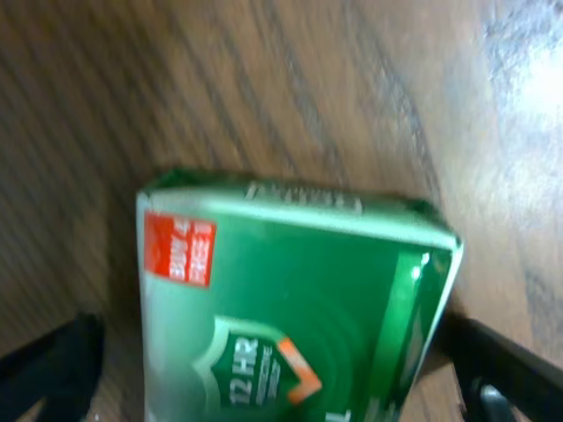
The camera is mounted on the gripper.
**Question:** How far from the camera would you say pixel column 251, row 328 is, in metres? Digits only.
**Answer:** 0.065

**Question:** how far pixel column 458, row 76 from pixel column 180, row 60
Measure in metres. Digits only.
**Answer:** 0.056

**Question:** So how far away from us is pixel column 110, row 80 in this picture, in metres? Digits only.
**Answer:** 0.079

